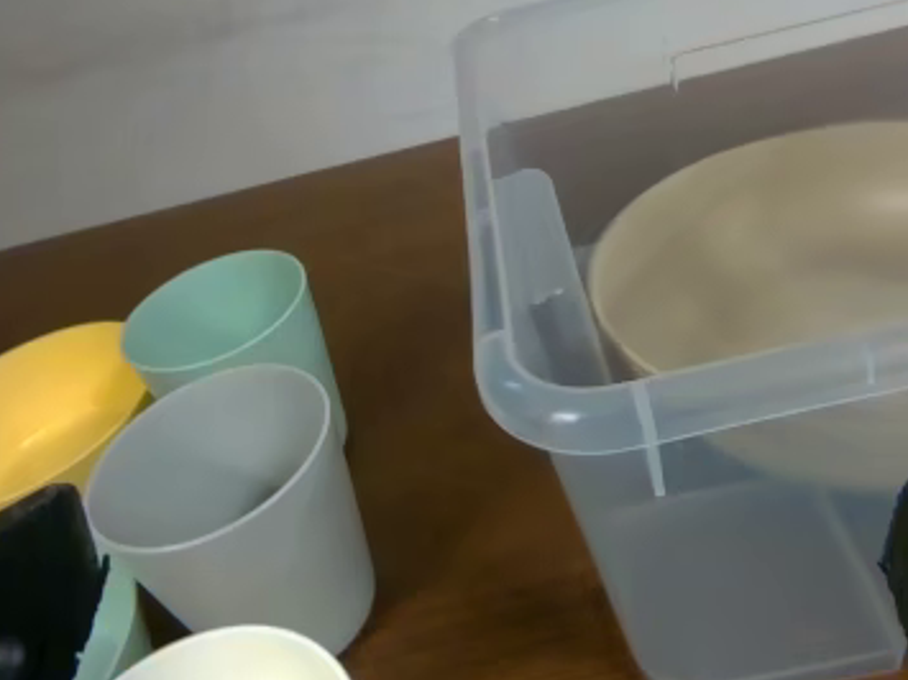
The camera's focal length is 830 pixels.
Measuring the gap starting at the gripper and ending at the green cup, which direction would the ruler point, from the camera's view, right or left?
left
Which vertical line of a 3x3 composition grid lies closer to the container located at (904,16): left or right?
right
